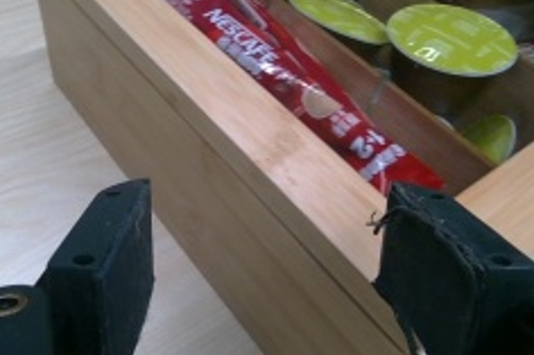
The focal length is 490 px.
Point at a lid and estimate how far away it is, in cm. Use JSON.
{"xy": [442, 35], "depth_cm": 20.5}
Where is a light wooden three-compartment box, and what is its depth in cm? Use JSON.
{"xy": [265, 206], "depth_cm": 14.5}
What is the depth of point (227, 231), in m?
0.175
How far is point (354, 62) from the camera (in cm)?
19.7
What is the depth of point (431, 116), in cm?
17.9
